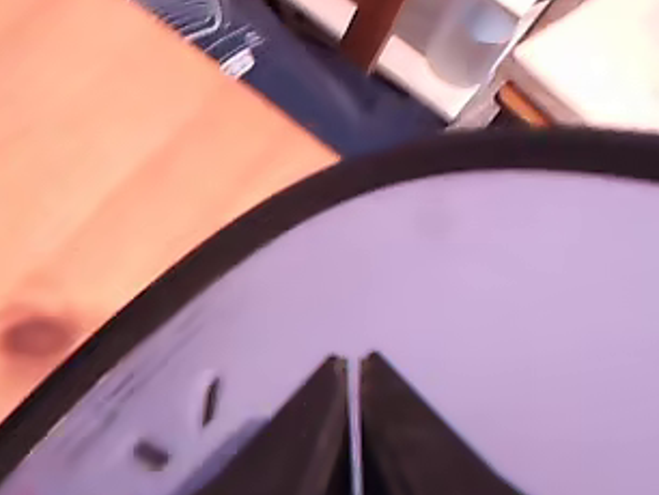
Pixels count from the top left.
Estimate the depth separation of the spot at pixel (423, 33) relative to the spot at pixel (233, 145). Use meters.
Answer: About 0.643 meters.
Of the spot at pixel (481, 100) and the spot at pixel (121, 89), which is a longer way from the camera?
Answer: The spot at pixel (481, 100).
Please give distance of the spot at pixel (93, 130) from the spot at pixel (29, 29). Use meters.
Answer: About 0.065 meters.
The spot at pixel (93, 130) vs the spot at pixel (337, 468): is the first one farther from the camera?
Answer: Yep.
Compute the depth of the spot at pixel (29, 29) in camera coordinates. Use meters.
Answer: About 0.480 meters.
